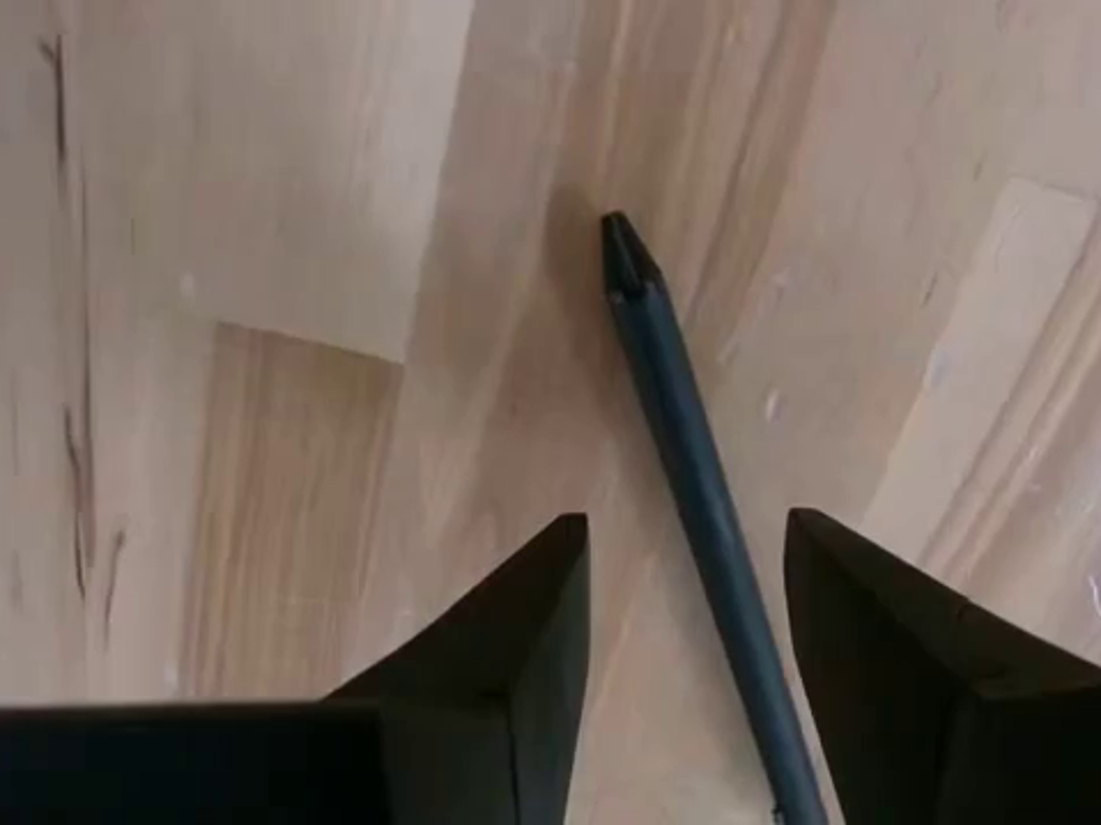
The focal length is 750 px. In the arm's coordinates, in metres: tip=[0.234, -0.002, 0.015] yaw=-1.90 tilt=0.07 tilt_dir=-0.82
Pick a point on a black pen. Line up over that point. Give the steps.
Black pen: pixel (695, 495)
Going straight down, the gripper lands at: (670, 480)
Gap right in the image ≈ 0.004 m
Gap up in the image ≈ -0.003 m
Image right, in the arm's axes = (cos(yaw), sin(yaw)) = (cos(-1.90), sin(-1.90)) = (-0.323, -0.946)
Image up, in the arm's axes = (-sin(yaw), cos(yaw)) = (0.946, -0.323)
Move = gap right * image right + gap up * image up = 0.004 * (-0.323, -0.946) + (-0.003) * (0.946, -0.323) = (-0.004, -0.003) m
Goal = tip + move = (0.234, -0.002) + (-0.004, -0.003) = (0.230, -0.005) m
Distance to move = sqrt((-0.004)^2 + (-0.003)^2) = 0.005 m
Lined up already (within 0.02 m)? 0.005 < 0.02, so yes
